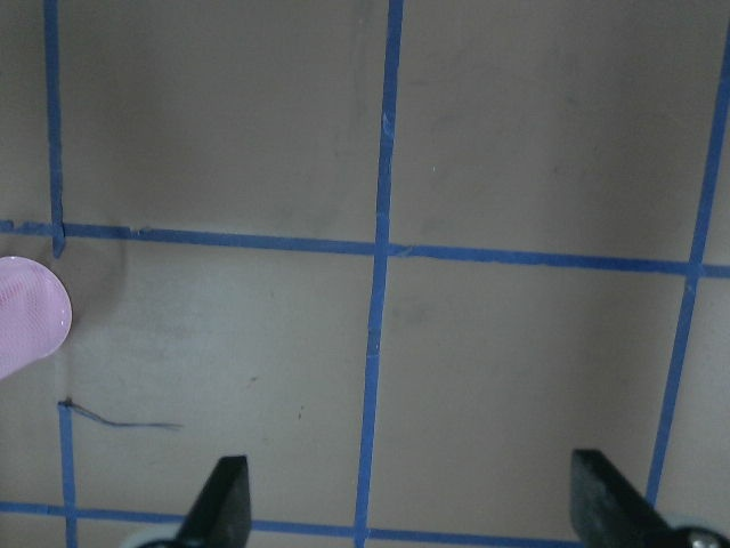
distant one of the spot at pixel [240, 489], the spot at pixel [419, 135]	The spot at pixel [419, 135].
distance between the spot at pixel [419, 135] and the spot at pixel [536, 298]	15.3 centimeters.
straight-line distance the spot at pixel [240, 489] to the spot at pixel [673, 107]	39.5 centimeters.
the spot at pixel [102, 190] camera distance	39.9 centimeters.
